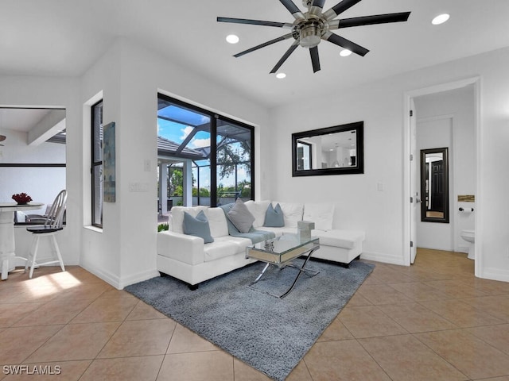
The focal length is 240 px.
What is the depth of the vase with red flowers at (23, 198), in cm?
314.0
